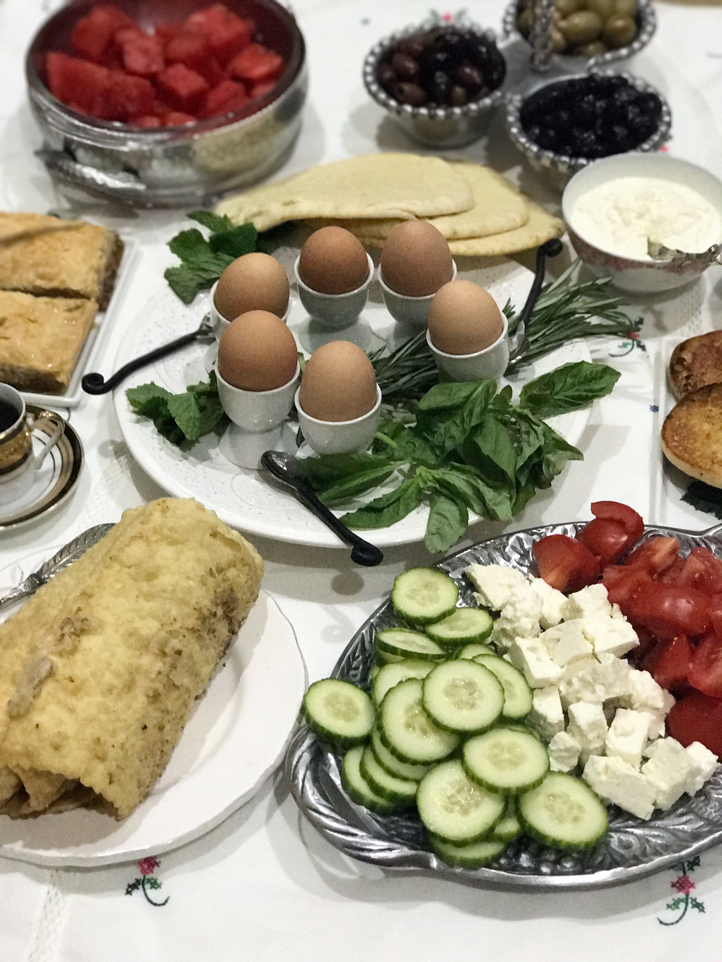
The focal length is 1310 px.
Can you tell if the silver footed bowl seen at (x=564, y=162) is more than 50 cm away from the camera? Reply YES or NO. -> YES.
Can you tell if the spot at pixel (x=183, y=330) is more than 180 cm away from the camera? Reply YES or NO. -> NO.
Can you tell if the black metal spoon seen at (x=144, y=359) is more than 32 cm away from the camera? Reply YES or NO. -> YES.
